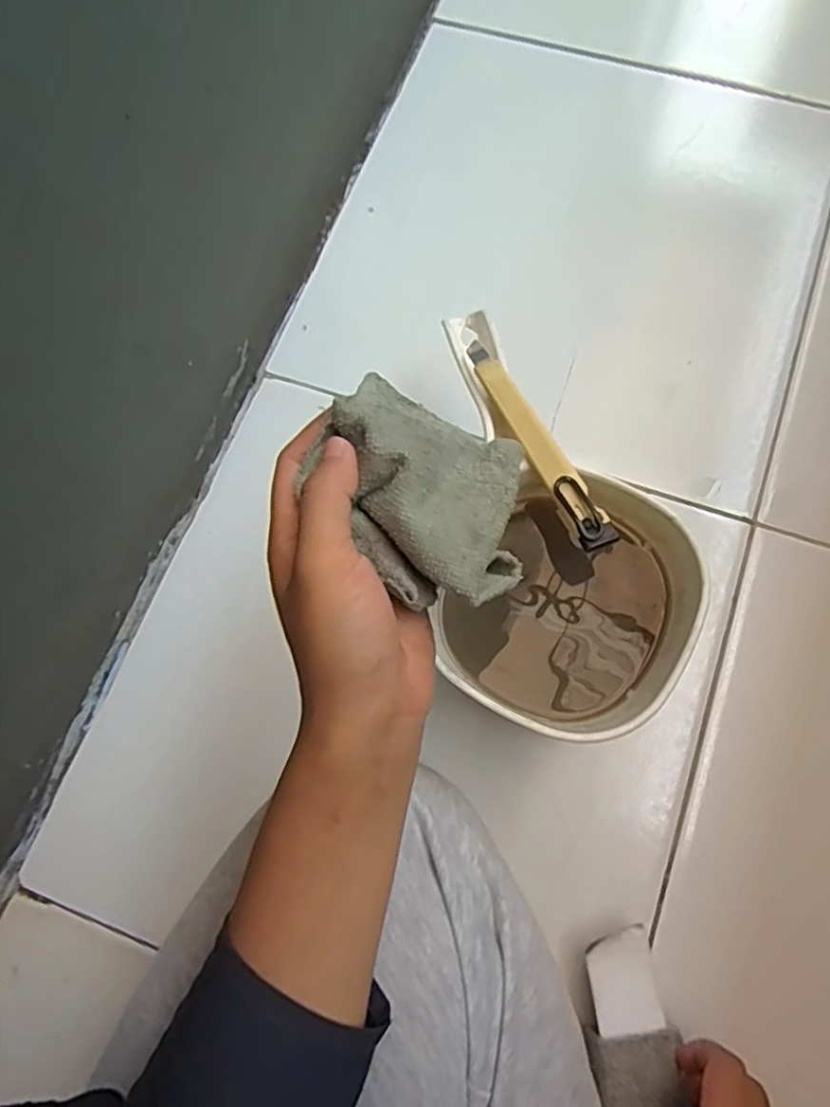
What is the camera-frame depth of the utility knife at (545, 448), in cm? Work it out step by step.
Edges: (468, 343), (605, 549)
Real size parallel to the image plane ≈ 14.1 cm
Size in the image = √((605 − 468)² + (549 − 343)²) = 247 px
Focal length ≈ 640 px
Depth = focal length × real size / size in the image = 640 × 14.1 / 247 = 36.5 cm
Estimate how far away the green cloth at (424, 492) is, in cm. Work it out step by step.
Edges: (300, 467), (522, 578)
Real size parallel to the image plane ≈ 9.8 cm
Size in the image = √((522 − 300)² + (578 − 467)²) = 248 px
Depth = focal length × real size / size in the image = 640 × 9.8 / 248 = 25.3 cm
